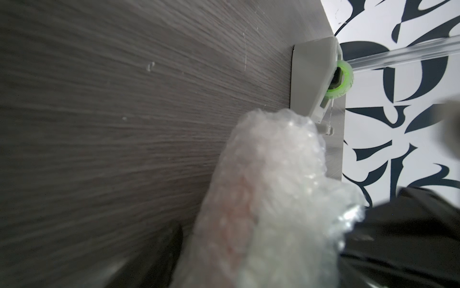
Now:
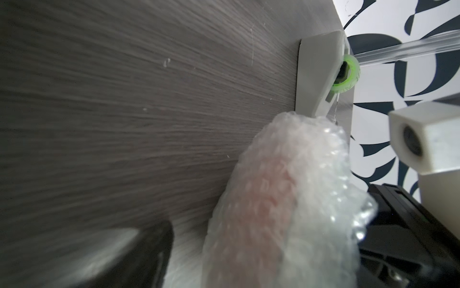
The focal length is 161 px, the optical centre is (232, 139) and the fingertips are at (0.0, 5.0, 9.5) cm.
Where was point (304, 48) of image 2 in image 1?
[297, 54]
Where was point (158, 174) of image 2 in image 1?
[140, 191]
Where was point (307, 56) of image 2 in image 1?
[301, 62]
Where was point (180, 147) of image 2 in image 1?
[166, 159]
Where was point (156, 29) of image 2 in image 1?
[138, 30]
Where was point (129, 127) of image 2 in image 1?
[104, 139]
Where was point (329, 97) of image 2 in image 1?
[324, 103]
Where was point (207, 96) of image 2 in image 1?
[196, 102]
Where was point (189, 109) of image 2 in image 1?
[176, 117]
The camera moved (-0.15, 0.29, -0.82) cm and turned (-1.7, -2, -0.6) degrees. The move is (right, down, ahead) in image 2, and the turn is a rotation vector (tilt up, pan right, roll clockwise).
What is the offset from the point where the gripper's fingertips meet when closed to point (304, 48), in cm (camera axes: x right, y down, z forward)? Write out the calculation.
In image 1: (297, 54)
Lens distortion: small
Without the rotation = (297, 54) rotated by (1.7, 2, 0.6) degrees = (306, 47)
Shift in x = 306 - 304 = 2 px, too small to triangulate
Depth ≈ 21.6 cm
Right of the camera ≈ 9.7 cm
Down from the camera ≈ -11.4 cm
Offset = (right, down, depth) - fingertips = (9.7, -11.4, 21.6) - (0.0, 5.0, 9.5) = (9.7, -16.4, 12.1) cm
Between the fingers? no
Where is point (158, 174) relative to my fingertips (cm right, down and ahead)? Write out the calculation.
In image 1: (140, 191)
Lens distortion: small, but non-square pixels can throw off triangulation
Depth ≈ 9.2 cm
Right of the camera = (x - centre x) · depth / focal length = (158 - 232) · 9.2 / 161 = -4.2 cm
Down from the camera = (y - centre y) · depth / focal length = (174 - 139) · 9.2 / 161 = 2.0 cm
Offset = (right, down, depth) - fingertips = (-4.2, 2.0, 9.2) - (0.0, 5.0, 9.5) = (-4.2, -3.0, -0.3) cm
Between the fingers? no
